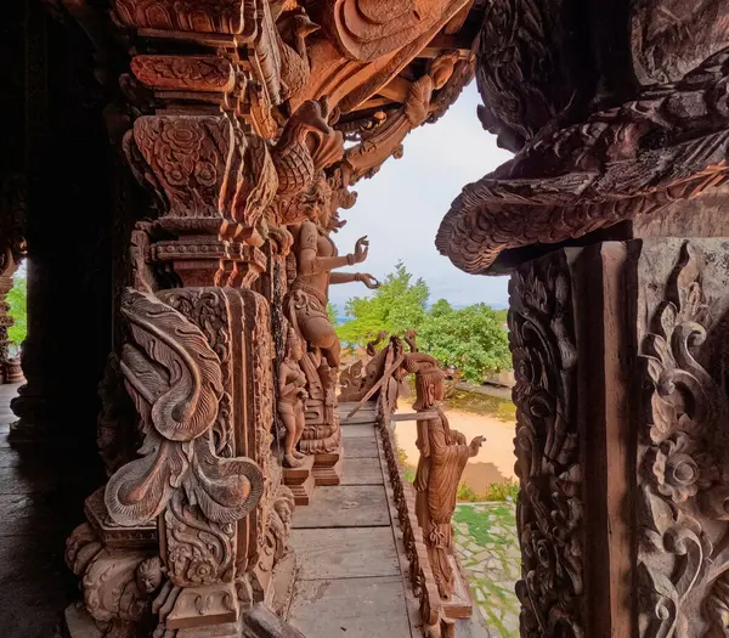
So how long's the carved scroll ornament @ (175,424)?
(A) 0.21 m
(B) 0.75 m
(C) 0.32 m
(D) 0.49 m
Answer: (B) 0.75 m
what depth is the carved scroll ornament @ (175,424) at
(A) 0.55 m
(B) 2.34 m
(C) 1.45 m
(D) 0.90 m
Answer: (C) 1.45 m
